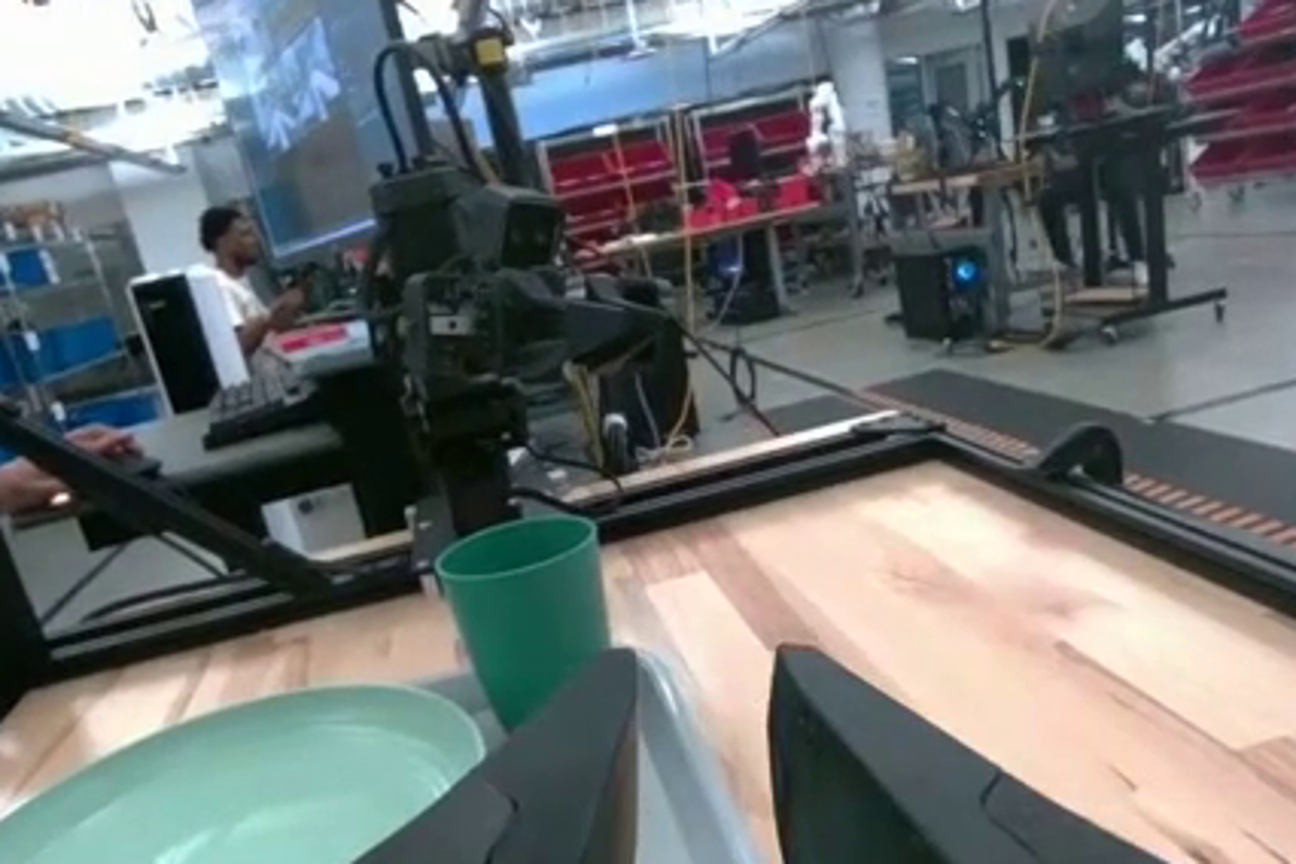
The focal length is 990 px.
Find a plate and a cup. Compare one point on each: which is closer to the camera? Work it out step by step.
Plate: pixel (272, 789), depth ≈ 51.8 cm
Cup: pixel (521, 579), depth ≈ 45.4 cm
Depths: 45.4 < 51.8
Answer: cup
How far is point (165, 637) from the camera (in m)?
0.79
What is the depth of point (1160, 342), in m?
5.06
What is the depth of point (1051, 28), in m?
5.09
